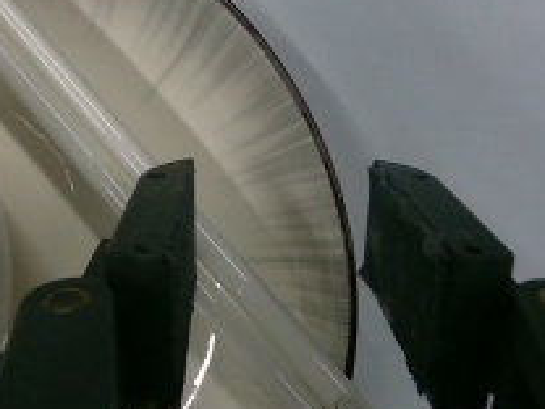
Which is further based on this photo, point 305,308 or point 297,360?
point 305,308

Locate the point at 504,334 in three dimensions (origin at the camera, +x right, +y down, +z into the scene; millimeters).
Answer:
(29, 16, 74)

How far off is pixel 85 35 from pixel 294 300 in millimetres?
80

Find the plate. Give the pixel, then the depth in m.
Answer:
[258, 161], 0.130 m

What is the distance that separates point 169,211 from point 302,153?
0.163 ft

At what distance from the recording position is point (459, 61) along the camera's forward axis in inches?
6.18

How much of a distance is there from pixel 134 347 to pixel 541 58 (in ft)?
0.458

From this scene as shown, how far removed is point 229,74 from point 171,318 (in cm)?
6.7

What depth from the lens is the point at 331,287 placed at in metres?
0.129

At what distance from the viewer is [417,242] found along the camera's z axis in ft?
0.268

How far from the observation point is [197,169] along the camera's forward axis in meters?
0.138

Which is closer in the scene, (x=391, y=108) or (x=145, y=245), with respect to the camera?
(x=145, y=245)

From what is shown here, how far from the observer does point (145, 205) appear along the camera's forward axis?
0.083m

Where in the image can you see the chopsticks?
(74, 135)

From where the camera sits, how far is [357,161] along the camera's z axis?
6.08 inches

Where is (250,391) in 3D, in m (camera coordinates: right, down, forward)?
(-0.006, 0.044, 0.138)

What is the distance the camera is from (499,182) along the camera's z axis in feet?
0.525

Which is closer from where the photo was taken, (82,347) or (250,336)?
(82,347)

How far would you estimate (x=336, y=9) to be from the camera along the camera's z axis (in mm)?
152
